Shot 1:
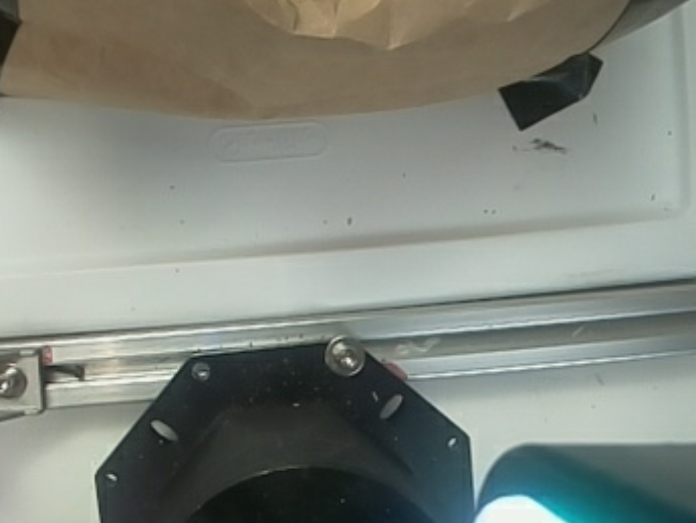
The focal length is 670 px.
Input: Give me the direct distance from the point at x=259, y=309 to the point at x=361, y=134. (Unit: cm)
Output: 8.0
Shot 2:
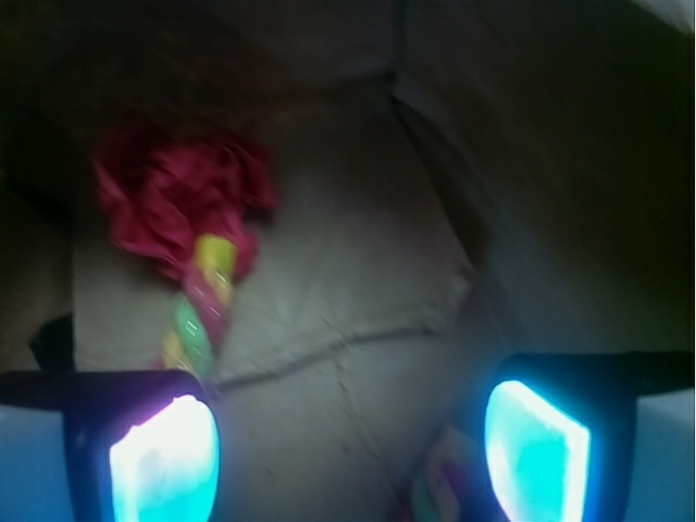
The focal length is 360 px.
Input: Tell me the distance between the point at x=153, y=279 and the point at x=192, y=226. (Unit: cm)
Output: 3.3
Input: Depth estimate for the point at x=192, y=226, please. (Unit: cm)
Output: 13.3
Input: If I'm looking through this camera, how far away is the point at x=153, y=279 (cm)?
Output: 14.6
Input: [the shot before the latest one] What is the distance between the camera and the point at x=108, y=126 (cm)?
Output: 25.4
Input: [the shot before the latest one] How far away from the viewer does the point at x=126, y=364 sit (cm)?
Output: 25.8
